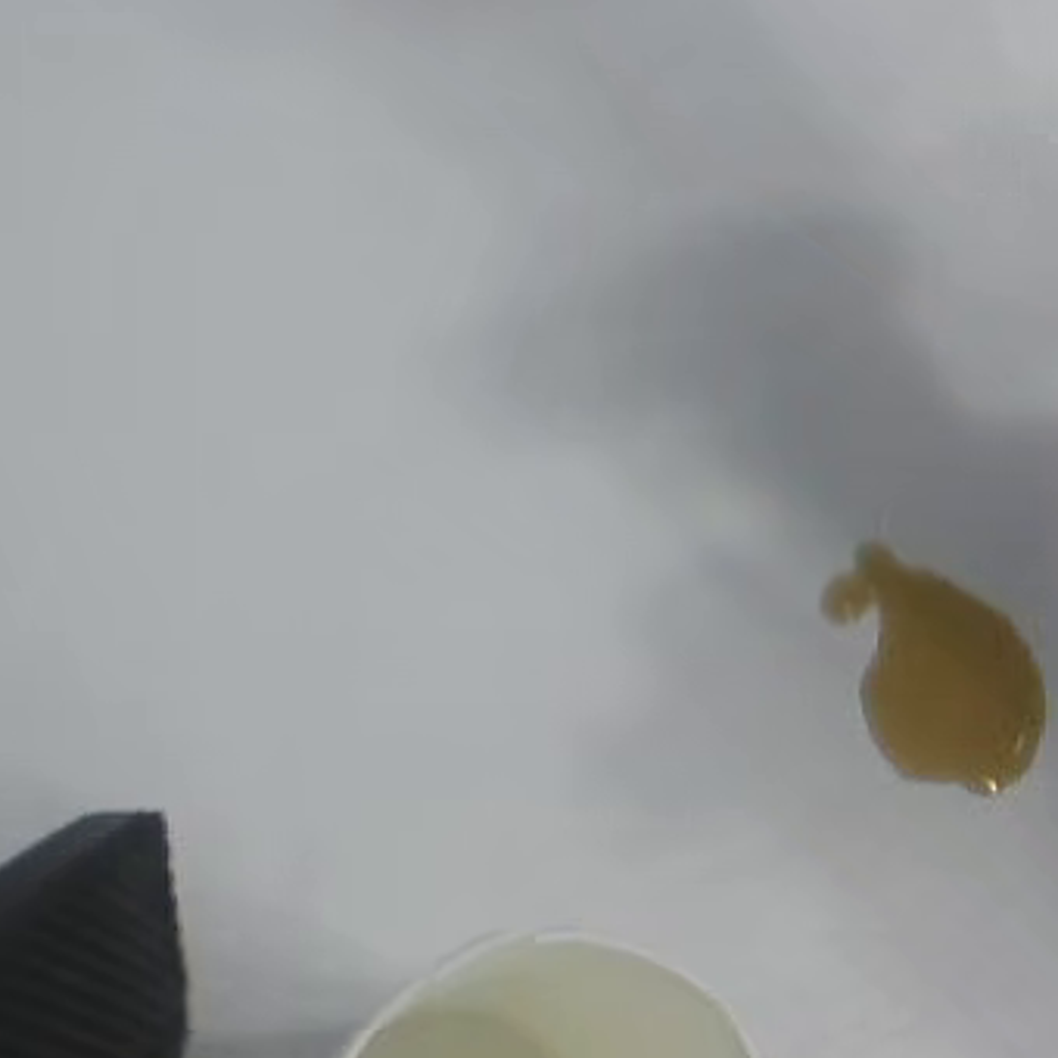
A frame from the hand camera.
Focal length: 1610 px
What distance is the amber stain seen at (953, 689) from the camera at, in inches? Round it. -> Maybe 14 inches.
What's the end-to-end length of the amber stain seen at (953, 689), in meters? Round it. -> 0.06 meters.
